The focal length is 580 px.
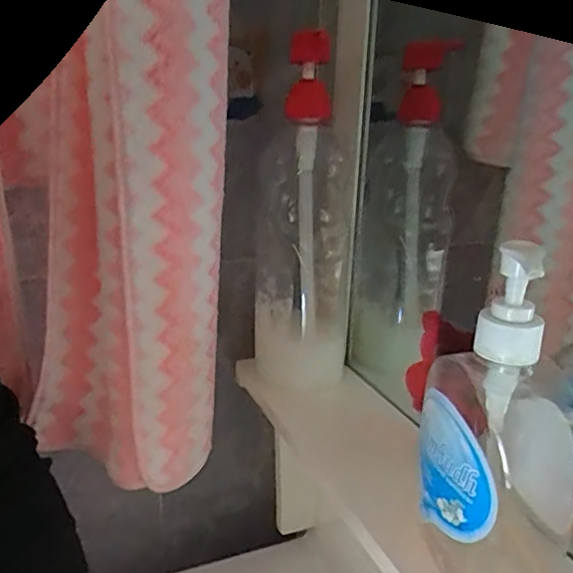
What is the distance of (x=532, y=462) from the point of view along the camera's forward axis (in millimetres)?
323

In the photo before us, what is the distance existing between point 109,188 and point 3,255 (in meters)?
0.09

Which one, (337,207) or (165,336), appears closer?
(165,336)

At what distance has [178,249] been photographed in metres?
0.38

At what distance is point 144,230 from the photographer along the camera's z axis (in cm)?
36.0

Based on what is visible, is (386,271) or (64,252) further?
(386,271)

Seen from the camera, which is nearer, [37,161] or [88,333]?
[37,161]

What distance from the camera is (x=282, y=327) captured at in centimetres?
49.1

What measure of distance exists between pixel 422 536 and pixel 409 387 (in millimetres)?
153

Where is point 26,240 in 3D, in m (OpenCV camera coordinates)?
(-0.173, -0.031, 0.384)

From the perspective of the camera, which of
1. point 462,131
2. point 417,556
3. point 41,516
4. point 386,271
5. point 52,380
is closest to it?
point 417,556

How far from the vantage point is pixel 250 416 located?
621mm

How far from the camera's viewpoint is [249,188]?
0.55m

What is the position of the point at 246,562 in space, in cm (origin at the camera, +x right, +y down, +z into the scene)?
(-4.4, 30.1, 63.1)

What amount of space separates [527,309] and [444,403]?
0.06 metres

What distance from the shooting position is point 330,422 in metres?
0.46

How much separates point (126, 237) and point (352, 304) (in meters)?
0.25

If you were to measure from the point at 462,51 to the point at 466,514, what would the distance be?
46.7 centimetres

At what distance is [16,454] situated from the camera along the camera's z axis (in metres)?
0.36

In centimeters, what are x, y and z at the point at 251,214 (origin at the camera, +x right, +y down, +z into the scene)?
(-3.4, -6.8, 54.9)

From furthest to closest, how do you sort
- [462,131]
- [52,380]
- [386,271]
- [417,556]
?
1. [462,131]
2. [386,271]
3. [52,380]
4. [417,556]

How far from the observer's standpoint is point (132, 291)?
37.1cm

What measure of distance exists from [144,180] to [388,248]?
0.26m
